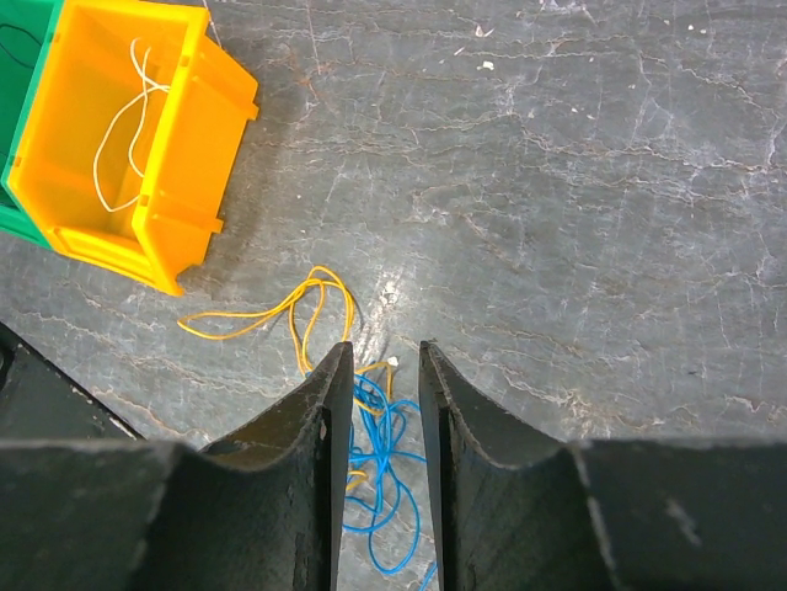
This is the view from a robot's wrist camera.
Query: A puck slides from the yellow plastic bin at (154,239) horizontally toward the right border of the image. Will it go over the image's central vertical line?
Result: yes
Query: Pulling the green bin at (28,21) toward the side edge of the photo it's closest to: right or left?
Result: left
